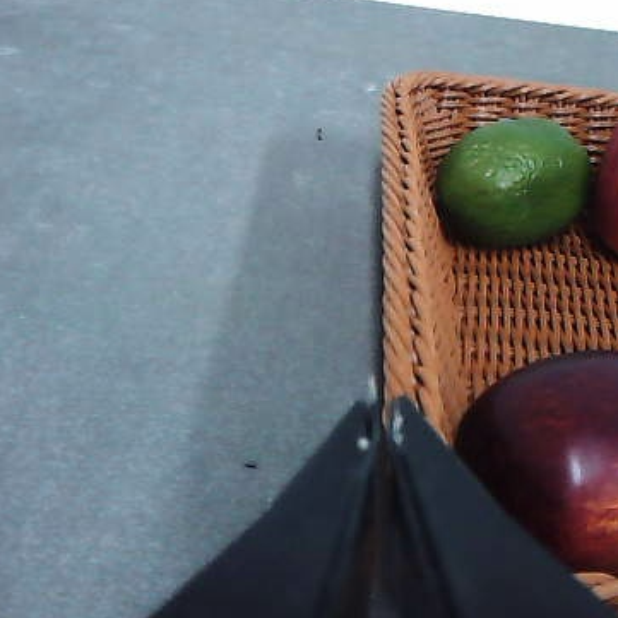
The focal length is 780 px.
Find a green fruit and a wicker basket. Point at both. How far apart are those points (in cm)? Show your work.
Green fruit: at (514, 177), depth ~ 33.6 cm
Wicker basket: at (468, 312), depth ~ 32.5 cm
Difference across the image ~ 6.1 cm
Depth difference = 33.6 - 32.5 = 1.1 cm
Straight-line distance = sqrt(difference across the image**2 + depth difference**2) = sqrt(6.1**2 + 1.1**2) = 6.2 cm
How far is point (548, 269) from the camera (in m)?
0.36
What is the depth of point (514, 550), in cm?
8.2
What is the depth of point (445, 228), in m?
0.36
